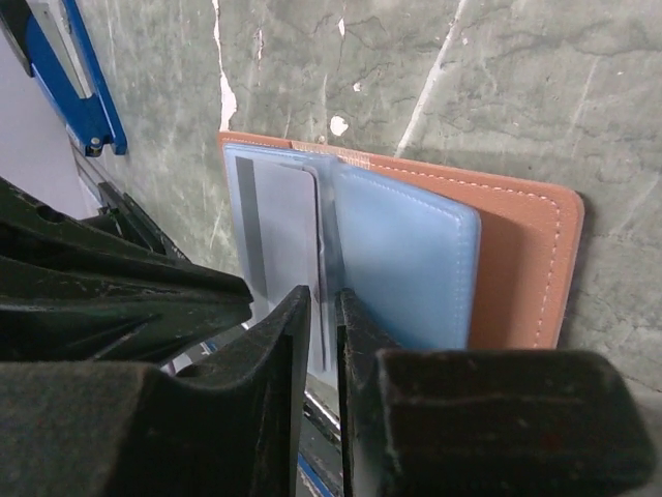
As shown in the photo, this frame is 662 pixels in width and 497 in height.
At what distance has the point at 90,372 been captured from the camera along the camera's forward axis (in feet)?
0.109

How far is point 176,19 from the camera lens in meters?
0.207

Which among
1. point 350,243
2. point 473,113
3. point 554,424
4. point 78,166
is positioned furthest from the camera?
point 78,166

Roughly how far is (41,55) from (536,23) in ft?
1.332

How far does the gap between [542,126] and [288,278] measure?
11.2 centimetres

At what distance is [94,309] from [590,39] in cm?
15.5

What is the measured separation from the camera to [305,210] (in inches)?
5.64

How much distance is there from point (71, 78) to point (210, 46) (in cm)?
24.7

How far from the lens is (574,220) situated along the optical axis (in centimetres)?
8.0

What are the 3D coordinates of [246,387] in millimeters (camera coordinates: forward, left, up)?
(56, 13, -20)

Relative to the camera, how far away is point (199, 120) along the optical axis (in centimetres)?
22.0

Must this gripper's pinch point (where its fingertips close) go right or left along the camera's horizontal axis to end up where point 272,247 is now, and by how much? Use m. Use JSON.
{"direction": "left", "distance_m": 0.024}

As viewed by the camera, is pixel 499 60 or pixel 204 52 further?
pixel 204 52

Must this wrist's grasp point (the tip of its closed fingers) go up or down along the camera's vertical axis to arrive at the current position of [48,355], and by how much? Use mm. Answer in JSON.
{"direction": "down", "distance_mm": 23}

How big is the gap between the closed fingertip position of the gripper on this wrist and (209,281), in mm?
54

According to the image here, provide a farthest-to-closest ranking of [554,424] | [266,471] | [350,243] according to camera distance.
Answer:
[350,243], [266,471], [554,424]

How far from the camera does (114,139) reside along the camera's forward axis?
356 millimetres

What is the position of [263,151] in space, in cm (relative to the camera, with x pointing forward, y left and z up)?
(15.4, 2.9, 3.6)

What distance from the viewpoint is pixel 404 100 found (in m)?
0.109

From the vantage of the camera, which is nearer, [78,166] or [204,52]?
[204,52]

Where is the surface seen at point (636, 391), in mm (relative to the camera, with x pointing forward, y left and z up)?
(84, -62, -30)

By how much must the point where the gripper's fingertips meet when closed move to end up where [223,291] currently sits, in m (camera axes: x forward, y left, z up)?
(0.021, 0.045, -0.002)

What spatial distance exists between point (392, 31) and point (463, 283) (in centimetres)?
6.7

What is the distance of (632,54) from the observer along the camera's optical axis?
0.069m

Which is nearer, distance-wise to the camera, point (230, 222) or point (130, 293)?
point (130, 293)

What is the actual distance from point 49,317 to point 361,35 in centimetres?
13.9

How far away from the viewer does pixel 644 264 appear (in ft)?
0.250
